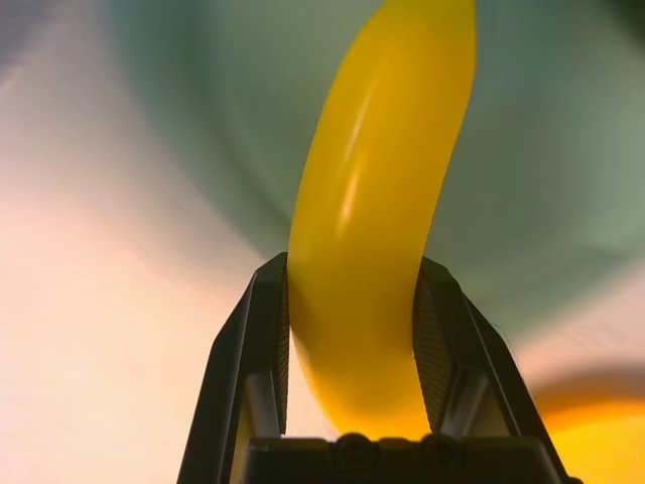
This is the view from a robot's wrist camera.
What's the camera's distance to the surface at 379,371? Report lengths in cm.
11.2 cm
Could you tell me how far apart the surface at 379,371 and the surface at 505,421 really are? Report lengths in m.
0.046 m
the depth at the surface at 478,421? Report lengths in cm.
7.9 cm
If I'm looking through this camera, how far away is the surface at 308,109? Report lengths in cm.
13.2 cm
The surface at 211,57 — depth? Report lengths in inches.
4.9 in
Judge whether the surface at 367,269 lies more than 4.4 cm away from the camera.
Yes
